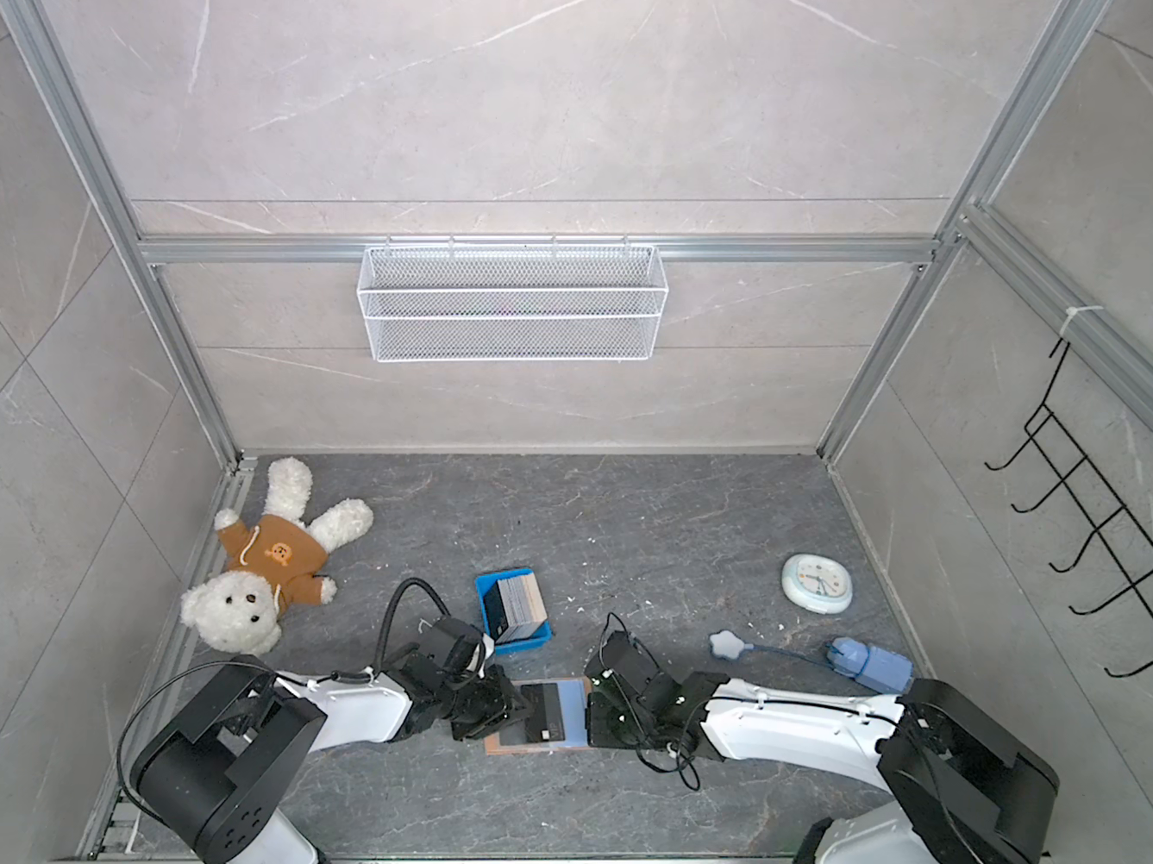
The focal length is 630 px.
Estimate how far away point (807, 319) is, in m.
1.05
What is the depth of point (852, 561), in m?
1.08
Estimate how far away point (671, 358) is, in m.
1.10
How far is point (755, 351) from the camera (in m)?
1.10
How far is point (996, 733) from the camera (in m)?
0.47
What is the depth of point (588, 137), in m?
0.83
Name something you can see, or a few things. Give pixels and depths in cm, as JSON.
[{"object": "black wire hook rack", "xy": [1087, 492], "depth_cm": 73.6}, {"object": "white teddy bear brown shirt", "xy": [274, 559], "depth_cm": 97.4}]
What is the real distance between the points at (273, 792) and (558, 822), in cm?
45.9
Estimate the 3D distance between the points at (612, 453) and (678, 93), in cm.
61.7
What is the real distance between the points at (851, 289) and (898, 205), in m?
0.13
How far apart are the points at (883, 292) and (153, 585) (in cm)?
128.0
